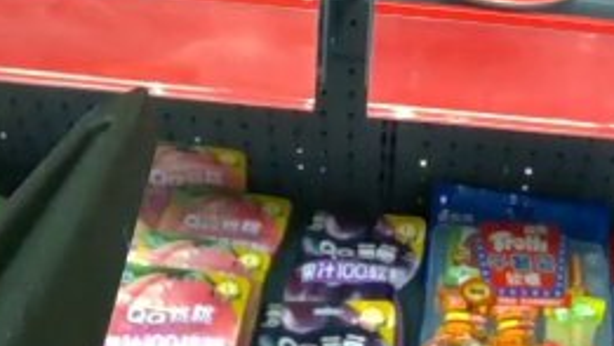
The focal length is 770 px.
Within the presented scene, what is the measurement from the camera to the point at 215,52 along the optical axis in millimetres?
265

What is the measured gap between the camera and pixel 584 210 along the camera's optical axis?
67.2 centimetres

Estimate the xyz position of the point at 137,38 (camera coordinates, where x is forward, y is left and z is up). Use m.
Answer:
(0.268, 0.057, 0.046)

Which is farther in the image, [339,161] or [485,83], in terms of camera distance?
[339,161]

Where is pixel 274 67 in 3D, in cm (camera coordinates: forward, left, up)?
(26.3, 1.1, 3.6)

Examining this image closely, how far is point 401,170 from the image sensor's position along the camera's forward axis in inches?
27.35

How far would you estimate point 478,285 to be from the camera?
2.007ft

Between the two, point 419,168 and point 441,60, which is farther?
point 419,168

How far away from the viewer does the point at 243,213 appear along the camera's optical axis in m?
0.693

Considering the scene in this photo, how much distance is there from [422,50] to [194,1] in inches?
3.05

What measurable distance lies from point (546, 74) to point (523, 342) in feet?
1.241

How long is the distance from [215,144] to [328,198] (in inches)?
4.61

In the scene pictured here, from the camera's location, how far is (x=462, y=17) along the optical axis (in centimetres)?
24.5

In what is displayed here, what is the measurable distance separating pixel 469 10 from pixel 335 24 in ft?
0.152

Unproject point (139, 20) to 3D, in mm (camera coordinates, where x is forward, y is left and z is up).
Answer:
(267, 55, 52)

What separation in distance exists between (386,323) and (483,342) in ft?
0.256

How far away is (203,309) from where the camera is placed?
600mm

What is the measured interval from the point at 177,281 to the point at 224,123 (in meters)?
0.167

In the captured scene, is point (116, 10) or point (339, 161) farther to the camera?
point (339, 161)

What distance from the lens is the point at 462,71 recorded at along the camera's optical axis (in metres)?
0.251

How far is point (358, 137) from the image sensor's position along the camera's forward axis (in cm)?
69.6
